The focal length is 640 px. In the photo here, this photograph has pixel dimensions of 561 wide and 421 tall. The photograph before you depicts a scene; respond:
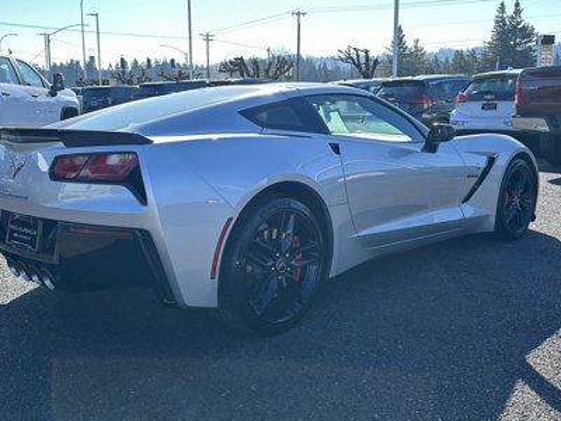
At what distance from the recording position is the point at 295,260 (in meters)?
3.61

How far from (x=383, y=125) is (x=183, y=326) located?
6.64 ft

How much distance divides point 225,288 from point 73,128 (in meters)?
1.19

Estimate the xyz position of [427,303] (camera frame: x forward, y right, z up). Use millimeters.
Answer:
(4024, 895, -568)

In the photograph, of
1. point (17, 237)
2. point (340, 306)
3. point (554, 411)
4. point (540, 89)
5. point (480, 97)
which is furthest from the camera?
point (480, 97)

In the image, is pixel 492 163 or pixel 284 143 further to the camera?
pixel 492 163

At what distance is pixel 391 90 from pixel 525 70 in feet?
15.5

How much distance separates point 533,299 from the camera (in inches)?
162

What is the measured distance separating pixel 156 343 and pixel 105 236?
28.0 inches

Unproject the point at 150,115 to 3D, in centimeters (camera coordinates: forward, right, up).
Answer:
(360, -74, 54)

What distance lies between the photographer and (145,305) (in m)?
3.94

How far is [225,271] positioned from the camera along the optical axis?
126 inches

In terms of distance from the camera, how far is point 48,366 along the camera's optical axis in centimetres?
312

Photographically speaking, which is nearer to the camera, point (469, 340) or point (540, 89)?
point (469, 340)

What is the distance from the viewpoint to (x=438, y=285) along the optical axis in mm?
4372

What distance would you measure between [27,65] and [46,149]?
9.11m

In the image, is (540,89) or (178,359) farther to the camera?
(540,89)

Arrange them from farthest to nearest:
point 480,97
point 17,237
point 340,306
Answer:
point 480,97 > point 340,306 > point 17,237

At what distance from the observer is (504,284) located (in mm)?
4415

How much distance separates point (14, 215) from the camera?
3351mm

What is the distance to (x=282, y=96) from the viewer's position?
13.0ft

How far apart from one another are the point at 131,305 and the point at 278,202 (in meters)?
1.21

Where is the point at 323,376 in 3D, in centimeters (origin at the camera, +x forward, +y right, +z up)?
(307, 20, -78)
